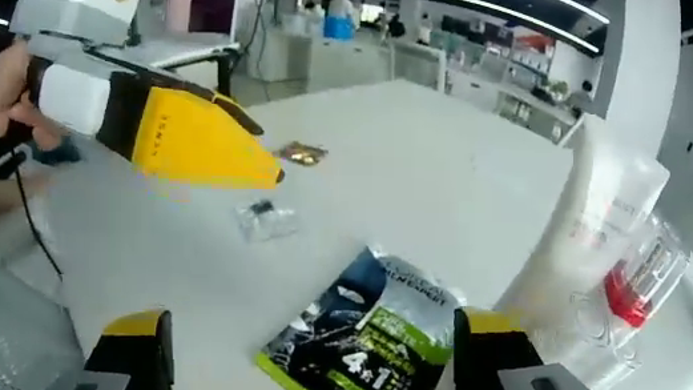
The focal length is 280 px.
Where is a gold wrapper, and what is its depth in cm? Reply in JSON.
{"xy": [299, 152], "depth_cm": 42.0}
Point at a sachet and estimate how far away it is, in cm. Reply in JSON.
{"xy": [369, 362], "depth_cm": 16.8}
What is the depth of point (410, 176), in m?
0.394
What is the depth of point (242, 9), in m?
0.468
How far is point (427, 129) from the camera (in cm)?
57.1
